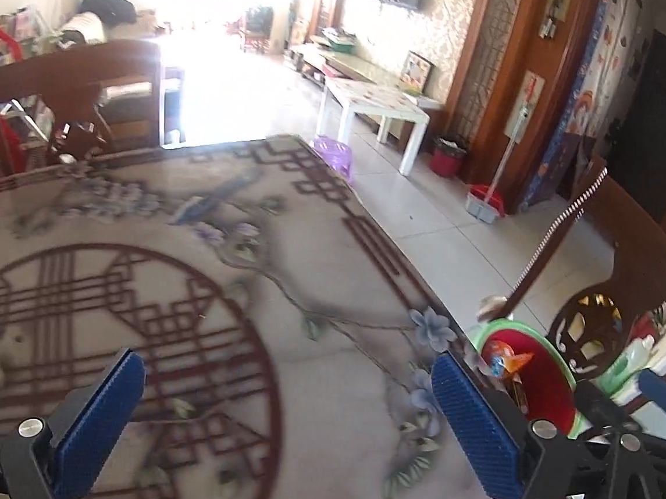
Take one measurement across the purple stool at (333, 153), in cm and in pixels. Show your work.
Actual size ≈ 26.0 cm
Opposite edges: (314, 138), (351, 166)
Size in the image = sqrt((351 - 314)^2 + (166 - 138)^2) = 46 px
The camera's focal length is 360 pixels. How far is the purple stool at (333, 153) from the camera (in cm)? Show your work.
Distance = focal length * actual size / size in the image = 360 * 26.0 / 46 = 203.5 cm
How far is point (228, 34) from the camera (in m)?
4.399
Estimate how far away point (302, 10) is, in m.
3.847
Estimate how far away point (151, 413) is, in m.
0.285
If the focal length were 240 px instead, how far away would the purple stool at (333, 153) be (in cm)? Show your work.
Distance = focal length * actual size / size in the image = 240 * 26.0 / 46 = 135.7 cm
